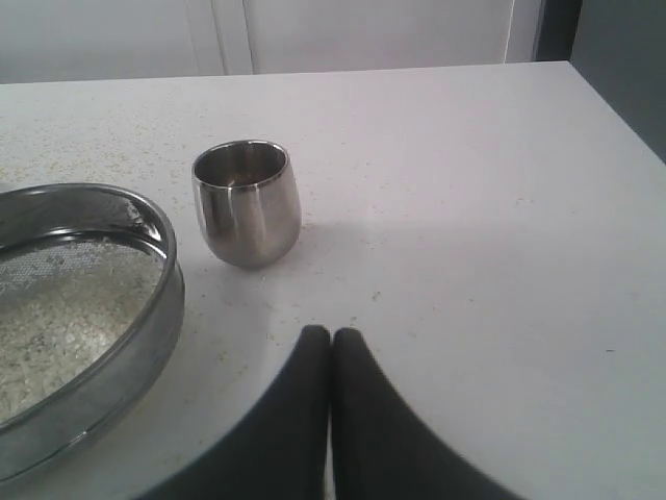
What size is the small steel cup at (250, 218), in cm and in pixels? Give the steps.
Physical span ≈ 9.9 cm
Opposite edges: (235, 140), (260, 268)
Span in pixels = √((260 − 235)² + (268 − 140)²) = 130 px
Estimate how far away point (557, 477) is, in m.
0.253
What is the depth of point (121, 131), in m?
0.602
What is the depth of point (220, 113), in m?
0.626
